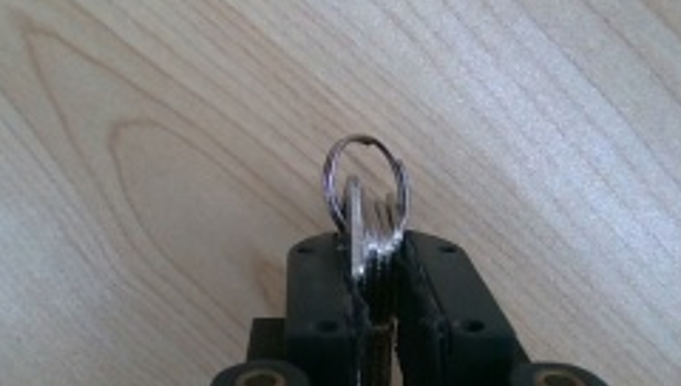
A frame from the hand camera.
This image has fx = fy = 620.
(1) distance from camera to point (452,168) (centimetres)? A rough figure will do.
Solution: Around 13 centimetres
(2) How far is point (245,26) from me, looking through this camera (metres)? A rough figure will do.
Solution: Around 0.13 metres
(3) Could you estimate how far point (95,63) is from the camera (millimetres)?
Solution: Around 134 millimetres
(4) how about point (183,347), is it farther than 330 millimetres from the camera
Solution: No
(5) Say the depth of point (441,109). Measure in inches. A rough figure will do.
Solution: Around 5 inches
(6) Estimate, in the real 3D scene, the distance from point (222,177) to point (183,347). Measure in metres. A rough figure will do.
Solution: Around 0.04 metres
